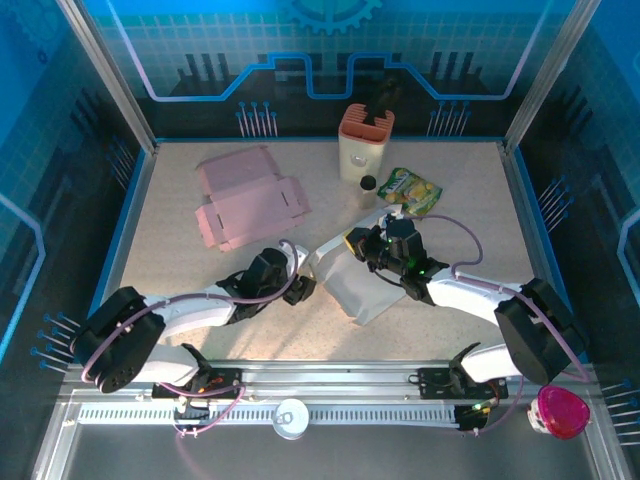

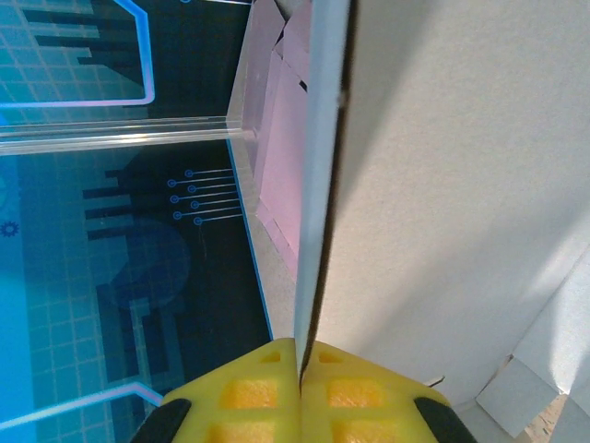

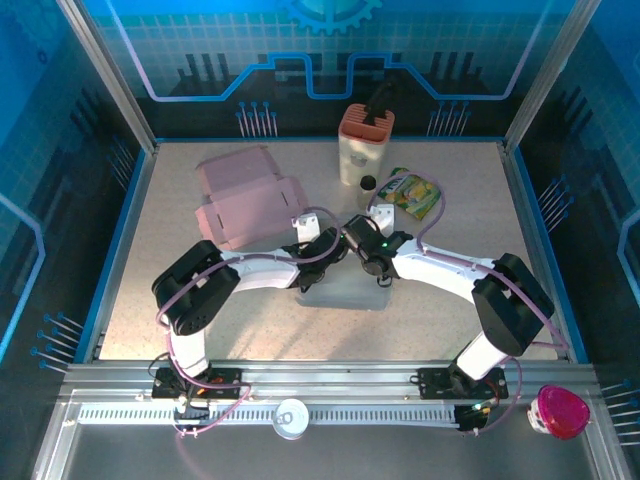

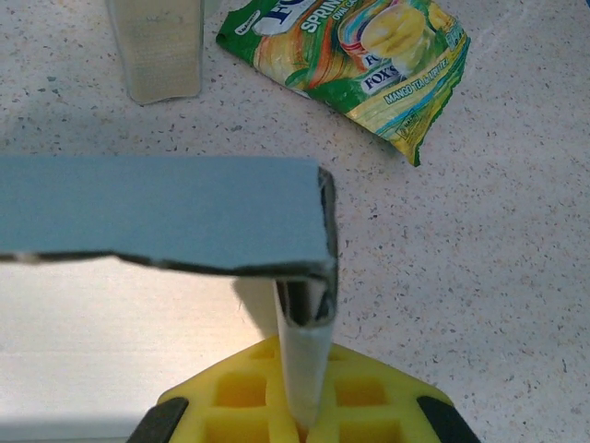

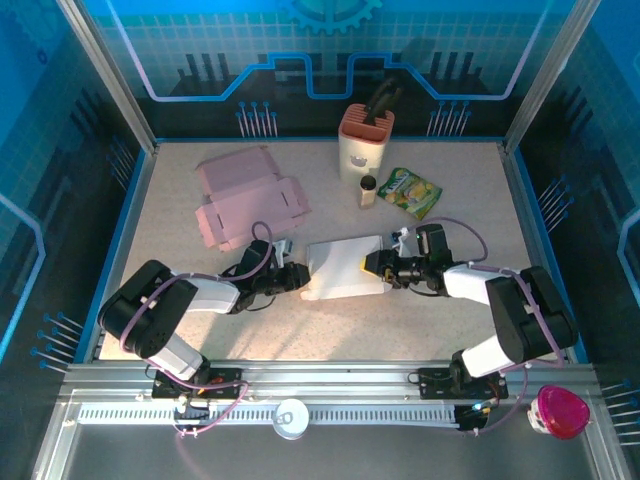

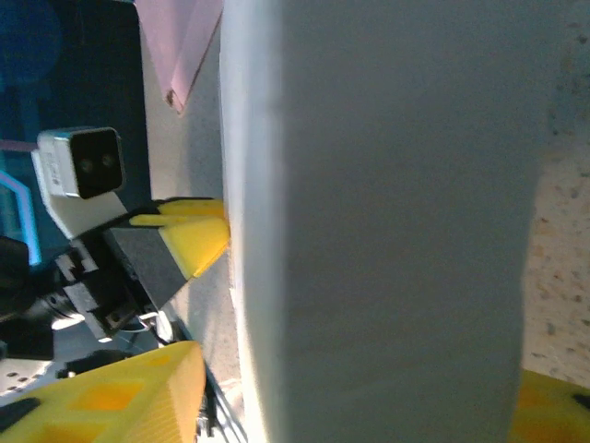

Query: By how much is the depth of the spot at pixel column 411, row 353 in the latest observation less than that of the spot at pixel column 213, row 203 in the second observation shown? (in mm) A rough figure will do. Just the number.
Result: 717
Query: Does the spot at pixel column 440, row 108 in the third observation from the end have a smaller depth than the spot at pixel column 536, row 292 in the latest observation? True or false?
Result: false
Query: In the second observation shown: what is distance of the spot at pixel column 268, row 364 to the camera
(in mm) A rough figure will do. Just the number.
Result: 76
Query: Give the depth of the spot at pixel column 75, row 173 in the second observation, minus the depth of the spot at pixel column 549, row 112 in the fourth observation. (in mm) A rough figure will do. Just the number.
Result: 409
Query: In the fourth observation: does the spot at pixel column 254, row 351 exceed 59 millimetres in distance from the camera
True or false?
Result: true
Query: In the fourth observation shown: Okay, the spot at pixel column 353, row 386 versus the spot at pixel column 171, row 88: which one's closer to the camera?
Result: spot at pixel column 353, row 386
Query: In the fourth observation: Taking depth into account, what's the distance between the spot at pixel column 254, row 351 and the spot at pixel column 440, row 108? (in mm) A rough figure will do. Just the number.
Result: 224
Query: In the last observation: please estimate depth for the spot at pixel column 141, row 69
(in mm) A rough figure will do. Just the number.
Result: 682
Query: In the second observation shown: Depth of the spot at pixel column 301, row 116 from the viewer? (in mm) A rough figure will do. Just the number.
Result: 353
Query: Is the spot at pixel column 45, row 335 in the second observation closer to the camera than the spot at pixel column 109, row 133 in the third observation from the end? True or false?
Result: false
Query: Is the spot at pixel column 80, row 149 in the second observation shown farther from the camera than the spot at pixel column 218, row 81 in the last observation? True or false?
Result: true
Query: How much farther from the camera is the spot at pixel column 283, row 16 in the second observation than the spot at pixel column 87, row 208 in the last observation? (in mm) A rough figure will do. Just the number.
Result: 155
